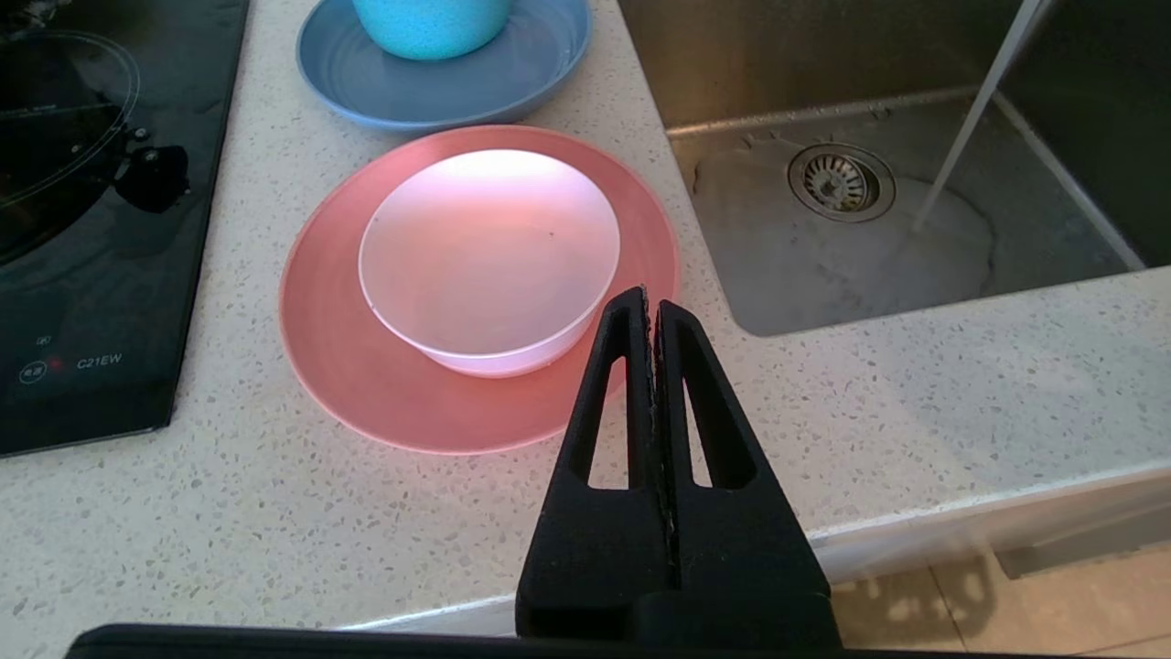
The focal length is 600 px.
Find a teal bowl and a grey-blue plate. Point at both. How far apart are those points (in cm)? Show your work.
Teal bowl: at (421, 28), depth ≈ 38.7 cm
Grey-blue plate: at (400, 94), depth ≈ 40.3 cm
Gap in the image plane ≈ 4.1 cm
Depth gap = 40.3 - 38.7 = 1.6 cm
Total distance = √(gap in the image plane² + depth gap²) = √(4.1² + 1.6²) = 4.4 cm
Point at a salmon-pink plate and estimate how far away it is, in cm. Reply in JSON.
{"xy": [433, 410], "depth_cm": 28.2}
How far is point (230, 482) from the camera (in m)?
0.290
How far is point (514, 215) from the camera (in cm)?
32.4
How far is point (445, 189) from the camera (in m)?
0.319
